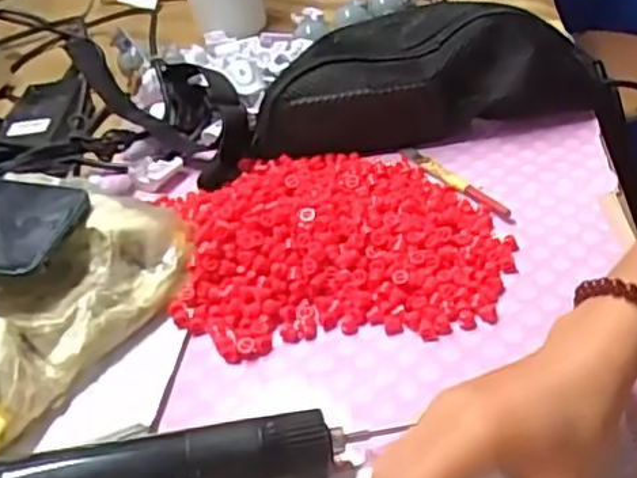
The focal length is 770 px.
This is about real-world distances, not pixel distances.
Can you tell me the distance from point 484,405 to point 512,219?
231mm

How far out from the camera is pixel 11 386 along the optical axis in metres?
0.429

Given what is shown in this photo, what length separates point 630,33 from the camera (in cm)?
149.1

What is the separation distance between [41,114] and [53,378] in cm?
35.1

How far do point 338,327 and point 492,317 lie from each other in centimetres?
9.0

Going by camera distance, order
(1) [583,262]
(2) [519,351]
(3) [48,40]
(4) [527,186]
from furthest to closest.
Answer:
(3) [48,40] → (4) [527,186] → (1) [583,262] → (2) [519,351]

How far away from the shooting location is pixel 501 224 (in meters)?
0.504

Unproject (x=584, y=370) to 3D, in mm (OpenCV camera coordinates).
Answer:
(111, 55, 313)

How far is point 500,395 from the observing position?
305 millimetres

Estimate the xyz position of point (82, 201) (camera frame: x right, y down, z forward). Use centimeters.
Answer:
(-14.7, -2.5, 51.9)

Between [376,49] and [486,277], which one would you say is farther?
[376,49]

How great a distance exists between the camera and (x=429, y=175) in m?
0.561

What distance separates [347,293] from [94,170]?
0.294 m

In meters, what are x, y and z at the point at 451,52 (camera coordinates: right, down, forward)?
(0.104, -0.145, 0.584)

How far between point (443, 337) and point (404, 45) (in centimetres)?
28.1

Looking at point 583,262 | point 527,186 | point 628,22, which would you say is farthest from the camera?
point 628,22

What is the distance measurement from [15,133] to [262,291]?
0.336 m

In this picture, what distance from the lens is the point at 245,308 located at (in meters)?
0.482

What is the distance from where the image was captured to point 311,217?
507 millimetres

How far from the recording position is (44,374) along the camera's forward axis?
443 millimetres

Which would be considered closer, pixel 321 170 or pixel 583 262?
pixel 583 262

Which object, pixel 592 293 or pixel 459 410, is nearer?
pixel 459 410

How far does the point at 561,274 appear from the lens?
46.3 centimetres
